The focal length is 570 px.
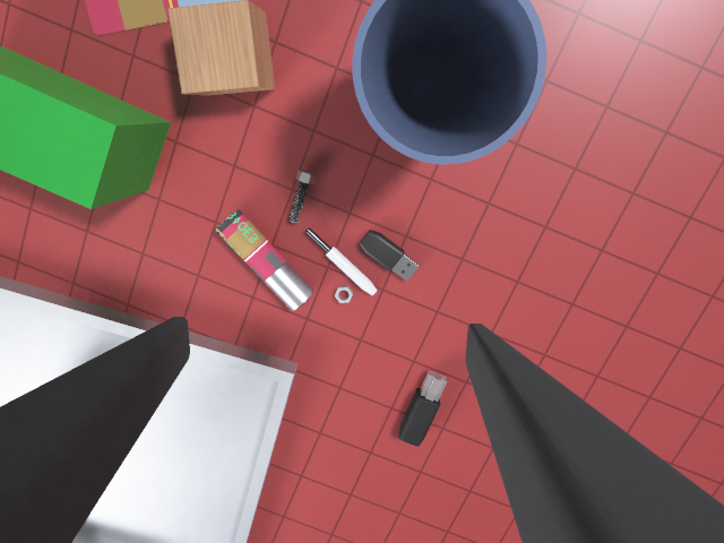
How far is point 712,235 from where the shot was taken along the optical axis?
32.2cm

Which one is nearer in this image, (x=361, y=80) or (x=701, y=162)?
(x=361, y=80)

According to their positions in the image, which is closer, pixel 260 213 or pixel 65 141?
pixel 65 141

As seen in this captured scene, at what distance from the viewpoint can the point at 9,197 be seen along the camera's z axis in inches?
13.41

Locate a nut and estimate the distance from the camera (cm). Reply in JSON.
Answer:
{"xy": [344, 299], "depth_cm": 34.3}

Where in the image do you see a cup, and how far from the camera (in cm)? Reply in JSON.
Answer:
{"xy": [448, 75], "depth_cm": 30.3}

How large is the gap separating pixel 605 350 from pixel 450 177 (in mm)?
143

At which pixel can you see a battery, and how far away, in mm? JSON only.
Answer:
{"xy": [265, 260], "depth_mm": 323}

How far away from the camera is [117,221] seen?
1.118ft

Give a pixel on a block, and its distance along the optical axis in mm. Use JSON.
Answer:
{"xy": [222, 48], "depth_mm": 273}

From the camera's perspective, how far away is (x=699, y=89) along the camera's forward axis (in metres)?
0.301

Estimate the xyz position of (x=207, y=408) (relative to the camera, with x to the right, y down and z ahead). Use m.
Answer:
(-0.101, 0.090, 0.369)

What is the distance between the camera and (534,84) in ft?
0.657

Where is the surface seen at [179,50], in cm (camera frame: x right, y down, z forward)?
(-8.8, -10.7, 27.4)

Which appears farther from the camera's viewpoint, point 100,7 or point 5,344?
point 5,344

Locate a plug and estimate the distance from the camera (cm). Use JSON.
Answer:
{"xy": [344, 264], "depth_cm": 33.2}

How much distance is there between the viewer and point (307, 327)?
13.88 inches

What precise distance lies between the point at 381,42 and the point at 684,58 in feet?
0.571

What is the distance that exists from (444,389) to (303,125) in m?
0.183

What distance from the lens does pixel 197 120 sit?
0.321 meters

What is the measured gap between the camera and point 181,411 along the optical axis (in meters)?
0.371

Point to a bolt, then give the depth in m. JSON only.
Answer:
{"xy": [301, 194], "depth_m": 0.322}

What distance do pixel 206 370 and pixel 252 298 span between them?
0.058 m
